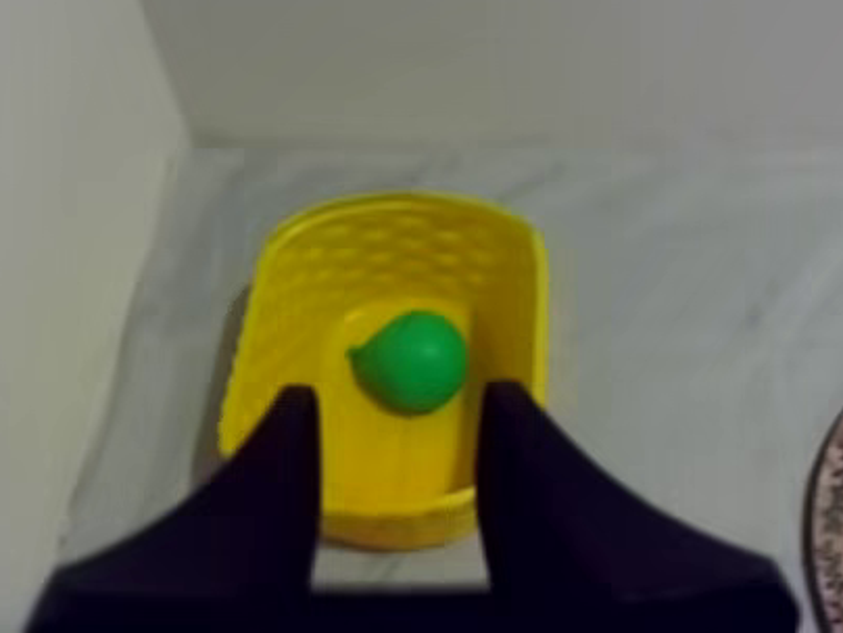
> I need the width of the pear.
Somewhere near 3.1 inches.
> Quick one: depth of the pear?
Roughly 22.0 inches.
> Distance of the pear seen at (410, 360) relative to the basket seen at (387, 235)?
Estimated: 3.8 inches.
